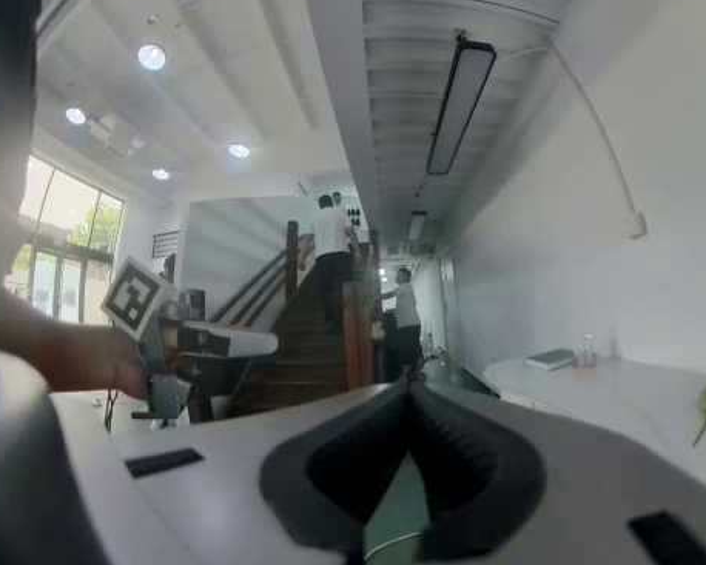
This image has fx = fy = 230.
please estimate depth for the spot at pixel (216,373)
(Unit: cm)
Looks like 24.5cm.
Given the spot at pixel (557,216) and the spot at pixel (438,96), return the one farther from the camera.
The spot at pixel (438,96) is further.
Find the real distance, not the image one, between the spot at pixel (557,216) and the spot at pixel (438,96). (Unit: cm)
Approximately 122.0cm.
